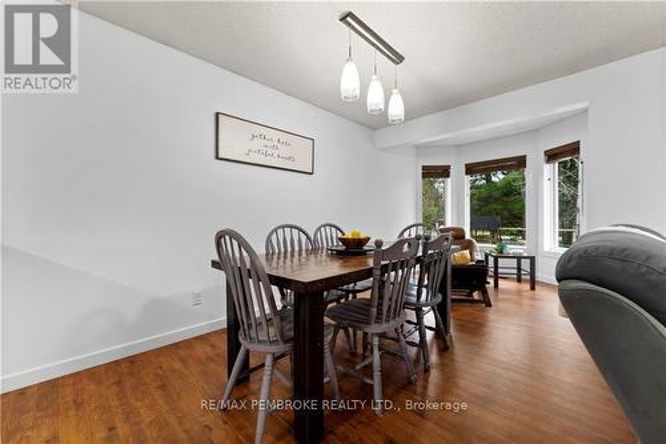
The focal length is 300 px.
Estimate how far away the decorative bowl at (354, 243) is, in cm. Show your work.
Opposite edges: (338, 238), (370, 239)
Physical span ≈ 23.1 cm
Span in the image = √((370 − 338)² + (239 − 238)²) = 32 px
Depth = focal length × physical span ÷ span in the image = 300 × 23.1 ÷ 32 = 216.6 cm
